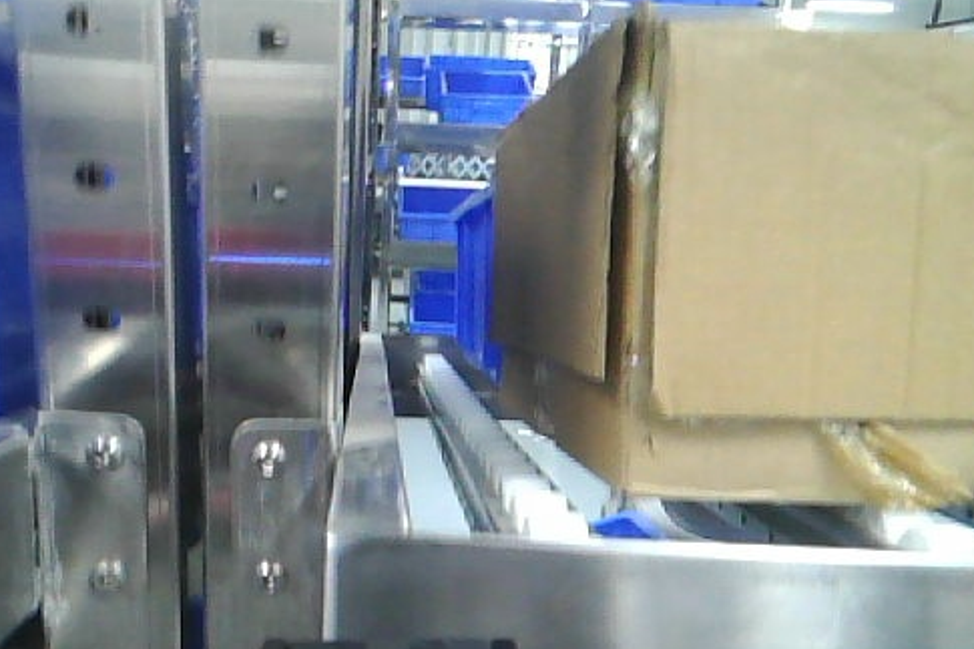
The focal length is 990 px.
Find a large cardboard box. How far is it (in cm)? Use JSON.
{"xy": [766, 234], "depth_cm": 38.0}
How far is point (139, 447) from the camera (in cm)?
36.3
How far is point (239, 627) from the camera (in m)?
0.386
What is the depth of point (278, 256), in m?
0.354
